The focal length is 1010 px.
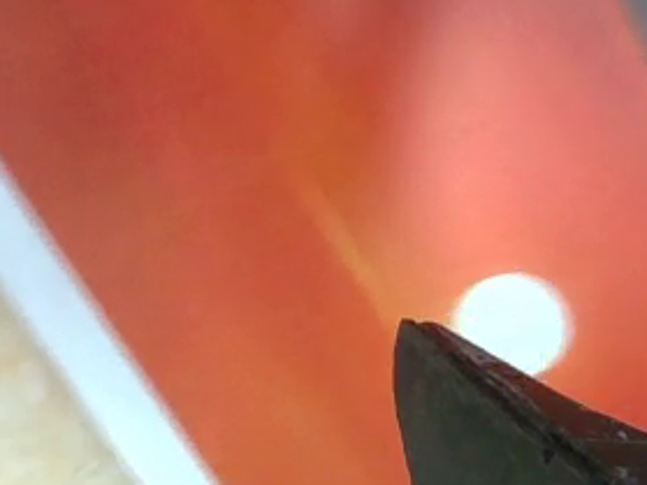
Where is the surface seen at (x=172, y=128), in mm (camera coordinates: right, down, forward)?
(-35, -26, 227)

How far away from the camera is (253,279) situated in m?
0.241

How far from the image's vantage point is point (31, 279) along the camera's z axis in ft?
0.784

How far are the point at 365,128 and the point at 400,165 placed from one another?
12 mm

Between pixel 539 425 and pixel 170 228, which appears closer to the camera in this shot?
pixel 539 425

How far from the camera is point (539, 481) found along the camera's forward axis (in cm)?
10.4

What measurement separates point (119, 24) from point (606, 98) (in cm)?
10.5

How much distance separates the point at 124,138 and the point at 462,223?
7.9 cm

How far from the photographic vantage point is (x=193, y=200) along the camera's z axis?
23.3cm

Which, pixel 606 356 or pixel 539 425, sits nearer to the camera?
pixel 539 425

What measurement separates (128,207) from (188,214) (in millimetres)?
14

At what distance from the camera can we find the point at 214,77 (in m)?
0.222

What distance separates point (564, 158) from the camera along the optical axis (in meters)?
0.231

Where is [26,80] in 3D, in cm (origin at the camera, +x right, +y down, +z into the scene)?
(-6.8, -3.7, 22.2)

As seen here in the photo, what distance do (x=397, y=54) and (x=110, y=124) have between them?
0.065 meters

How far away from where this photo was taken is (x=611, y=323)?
0.246 meters

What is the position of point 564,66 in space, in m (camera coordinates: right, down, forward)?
(0.049, -0.037, 0.223)

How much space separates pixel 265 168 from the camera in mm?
230

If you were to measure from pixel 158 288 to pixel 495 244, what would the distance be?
3.07 inches

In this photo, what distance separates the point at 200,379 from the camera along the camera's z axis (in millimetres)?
251
